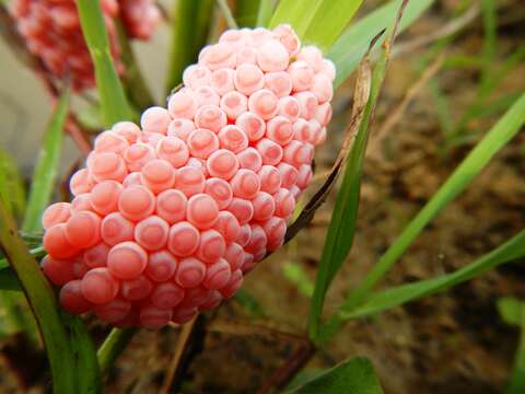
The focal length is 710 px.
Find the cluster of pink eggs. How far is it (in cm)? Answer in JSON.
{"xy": [193, 185], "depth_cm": 5.3}
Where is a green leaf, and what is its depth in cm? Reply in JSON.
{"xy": [46, 166], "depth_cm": 8.0}
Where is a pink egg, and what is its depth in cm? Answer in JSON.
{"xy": [127, 261], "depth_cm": 5.1}
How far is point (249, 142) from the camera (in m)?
0.06
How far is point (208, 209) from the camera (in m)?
0.05
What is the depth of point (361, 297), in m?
0.07
